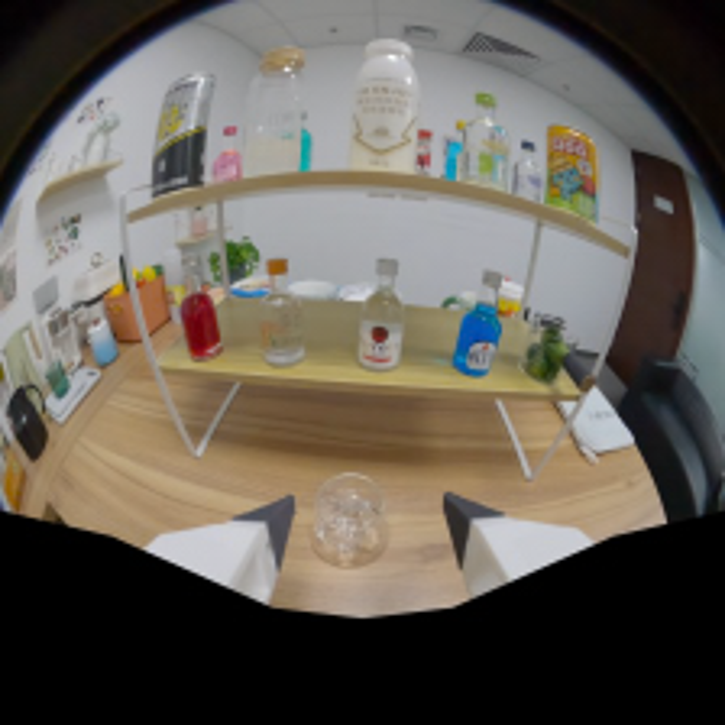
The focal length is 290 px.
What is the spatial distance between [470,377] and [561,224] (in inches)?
6.53

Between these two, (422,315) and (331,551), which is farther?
(422,315)

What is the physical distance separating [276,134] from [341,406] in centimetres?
39.0

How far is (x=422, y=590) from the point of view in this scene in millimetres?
214

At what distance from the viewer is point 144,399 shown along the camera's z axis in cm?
42.4

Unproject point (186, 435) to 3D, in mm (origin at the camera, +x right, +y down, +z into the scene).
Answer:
(-231, 93, 310)

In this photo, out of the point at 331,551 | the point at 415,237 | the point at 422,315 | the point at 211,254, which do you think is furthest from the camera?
the point at 415,237

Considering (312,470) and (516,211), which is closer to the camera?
(516,211)

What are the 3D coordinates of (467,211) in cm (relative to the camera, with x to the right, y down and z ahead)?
(74.1, -107.8, 168.8)

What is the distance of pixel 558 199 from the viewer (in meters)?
0.159

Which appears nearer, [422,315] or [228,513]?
[228,513]

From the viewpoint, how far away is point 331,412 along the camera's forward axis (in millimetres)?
443

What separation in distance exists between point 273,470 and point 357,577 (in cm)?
17.7

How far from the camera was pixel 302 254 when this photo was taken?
1947mm

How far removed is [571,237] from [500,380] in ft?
7.738

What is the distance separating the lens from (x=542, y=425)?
0.424m

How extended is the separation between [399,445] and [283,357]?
222mm

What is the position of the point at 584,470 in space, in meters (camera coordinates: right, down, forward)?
(0.363, 0.175, 0.328)

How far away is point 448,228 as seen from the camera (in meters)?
1.774

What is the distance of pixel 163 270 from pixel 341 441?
27.99 inches

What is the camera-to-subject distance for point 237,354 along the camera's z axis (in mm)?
277

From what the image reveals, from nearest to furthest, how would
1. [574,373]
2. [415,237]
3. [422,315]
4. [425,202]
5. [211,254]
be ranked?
[574,373], [422,315], [211,254], [425,202], [415,237]

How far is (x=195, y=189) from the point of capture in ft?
0.506
